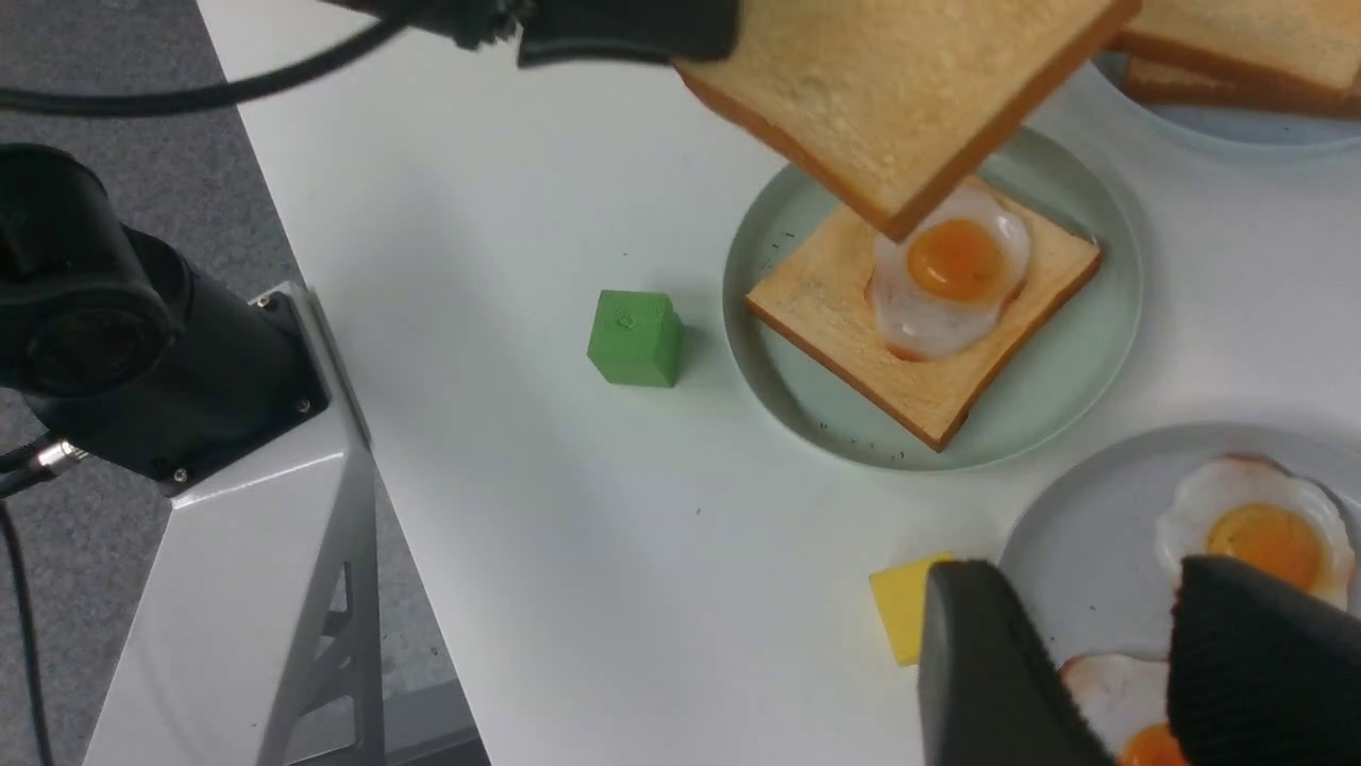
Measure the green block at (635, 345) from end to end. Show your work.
Real span ≈ 4.4 cm
Edges: (633, 384), (638, 292)
Span in pixels = √((638 - 633)² + (384 - 292)²) = 92 px
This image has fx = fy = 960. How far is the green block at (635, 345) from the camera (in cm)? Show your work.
Distance = focal length × real span / span in pixels = 960 × 4.4 / 92 = 45.9 cm
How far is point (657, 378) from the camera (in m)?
0.460
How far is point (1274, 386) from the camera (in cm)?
40.9
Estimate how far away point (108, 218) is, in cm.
41.0
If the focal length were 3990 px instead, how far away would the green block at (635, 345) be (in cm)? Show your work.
Distance = focal length × real span / span in pixels = 3990 × 4.4 / 92 = 190.8 cm
